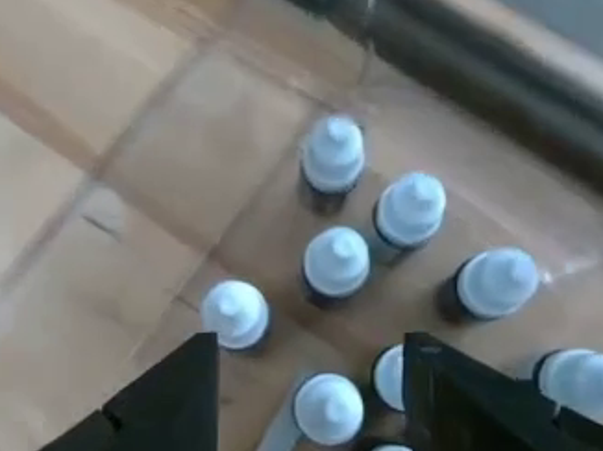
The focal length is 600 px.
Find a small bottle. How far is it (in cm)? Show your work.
Location: (337, 250)
Edge pixels: (302, 268), (369, 268)
Size in the image = 369 − 302 = 67 px
Physical size ≈ 1.8 cm
Distance = focal length × physical size ÷ size in the image = 600 × 1.8 ÷ 67 = 16.1 cm
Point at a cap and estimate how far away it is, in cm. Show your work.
Location: (330, 407)
Edge pixels: (328, 374), (328, 444)
Size in the image = 444 − 374 = 70 px
Physical size ≈ 1.8 cm
Distance = focal length × physical size ÷ size in the image = 600 × 1.8 ÷ 70 = 15.4 cm
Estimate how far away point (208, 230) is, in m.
0.20
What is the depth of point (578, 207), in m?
0.20
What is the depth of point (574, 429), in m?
0.07
